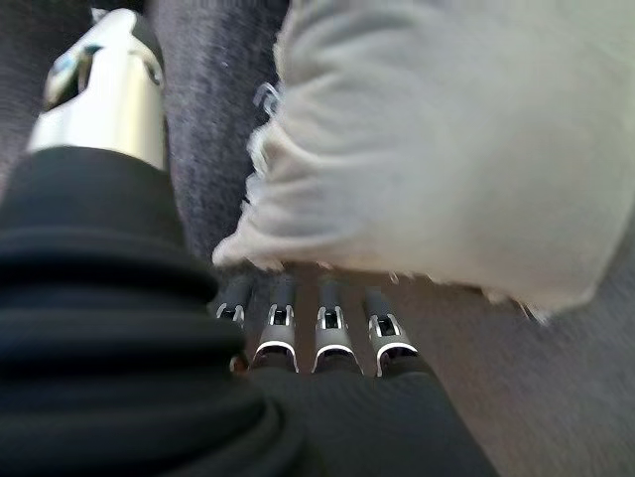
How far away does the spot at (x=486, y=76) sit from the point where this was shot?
Close to 20.5 centimetres.
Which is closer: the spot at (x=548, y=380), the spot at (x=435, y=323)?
That would be the spot at (x=548, y=380).
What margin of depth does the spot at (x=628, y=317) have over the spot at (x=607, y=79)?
That's about 11.1 centimetres.
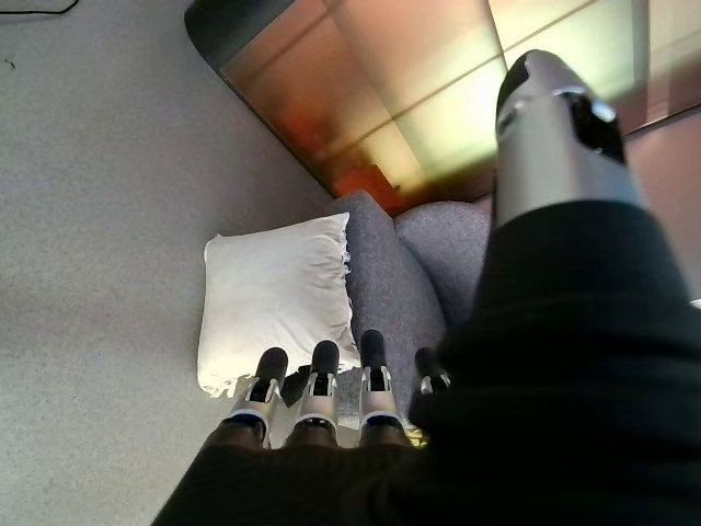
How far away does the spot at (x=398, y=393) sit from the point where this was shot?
Close to 80.4 centimetres.
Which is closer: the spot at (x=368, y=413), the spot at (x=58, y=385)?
That would be the spot at (x=368, y=413).
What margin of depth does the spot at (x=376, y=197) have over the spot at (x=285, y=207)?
That's about 38.7 centimetres.
